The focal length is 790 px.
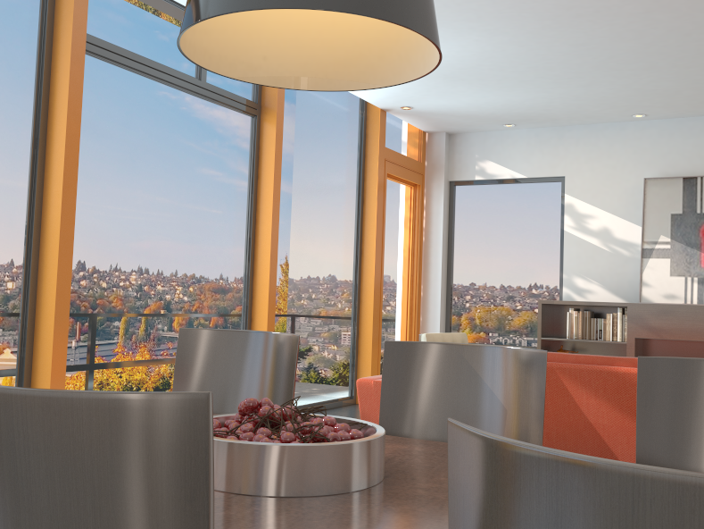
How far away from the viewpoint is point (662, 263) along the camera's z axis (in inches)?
319

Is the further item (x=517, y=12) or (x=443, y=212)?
(x=443, y=212)

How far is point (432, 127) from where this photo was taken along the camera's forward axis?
9259mm

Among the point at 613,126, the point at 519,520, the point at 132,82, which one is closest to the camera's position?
the point at 519,520

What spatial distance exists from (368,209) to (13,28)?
4.46 m

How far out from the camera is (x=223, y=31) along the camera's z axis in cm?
186

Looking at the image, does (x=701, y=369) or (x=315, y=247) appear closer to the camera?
(x=701, y=369)

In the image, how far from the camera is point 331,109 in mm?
7916

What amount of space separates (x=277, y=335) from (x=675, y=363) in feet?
4.02

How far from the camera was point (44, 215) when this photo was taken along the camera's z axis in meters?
4.78

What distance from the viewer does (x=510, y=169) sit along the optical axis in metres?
9.22

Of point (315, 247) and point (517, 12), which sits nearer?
point (517, 12)

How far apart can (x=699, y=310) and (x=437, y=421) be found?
610 centimetres

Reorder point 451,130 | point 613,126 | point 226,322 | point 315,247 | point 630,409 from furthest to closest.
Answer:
point 451,130
point 613,126
point 315,247
point 226,322
point 630,409

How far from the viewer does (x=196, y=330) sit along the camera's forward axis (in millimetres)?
2676

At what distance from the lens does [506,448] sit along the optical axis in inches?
26.0

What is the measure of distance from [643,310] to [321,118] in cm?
369

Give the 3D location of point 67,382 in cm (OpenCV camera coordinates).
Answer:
(-180, 75, 503)

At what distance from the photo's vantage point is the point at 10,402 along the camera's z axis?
89 cm

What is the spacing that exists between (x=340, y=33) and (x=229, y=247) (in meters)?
4.64

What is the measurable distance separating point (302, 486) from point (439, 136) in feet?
27.4

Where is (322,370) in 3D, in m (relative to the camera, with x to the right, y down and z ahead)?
(-0.29, 1.04, 7.82)

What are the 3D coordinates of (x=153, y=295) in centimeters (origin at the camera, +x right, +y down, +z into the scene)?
(-143, 22, 570)
